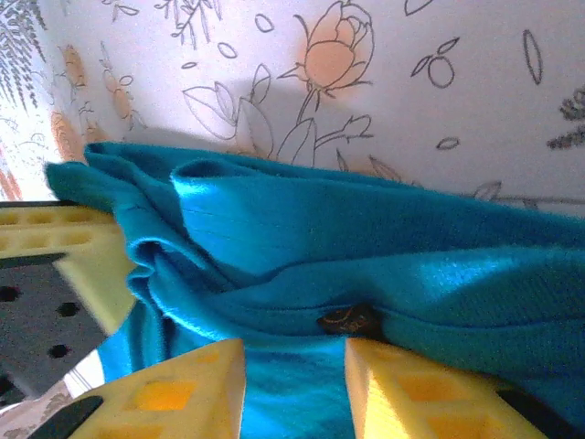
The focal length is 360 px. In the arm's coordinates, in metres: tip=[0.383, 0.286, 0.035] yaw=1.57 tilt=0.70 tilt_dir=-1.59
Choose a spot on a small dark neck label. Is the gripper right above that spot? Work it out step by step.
Small dark neck label: at (347, 320)
Spot straight below the gripper: (302, 352)
Error right in the picture ≈ 0.011 m
Error up in the picture ≈ 0.014 m
Picture right, in the arm's axes = (cos(yaw), sin(yaw)) = (cos(1.57), sin(1.57)) = (0.001, 1.000)
Picture up, in the arm's axes = (-sin(yaw), cos(yaw)) = (-1.000, 0.001)
Move = error right × picture right + error up × picture up = 0.011 × (0.001, 1.000) + 0.014 × (-1.000, 0.001) = (-0.014, 0.011) m
Target = tip + move = (0.383, 0.286) + (-0.014, 0.011) = (0.369, 0.297) m
Distance to move = √((-0.014)² + 0.011²) = 0.018 m
Lined up (within 0.02 m)? 0.018 < 0.02, so yes
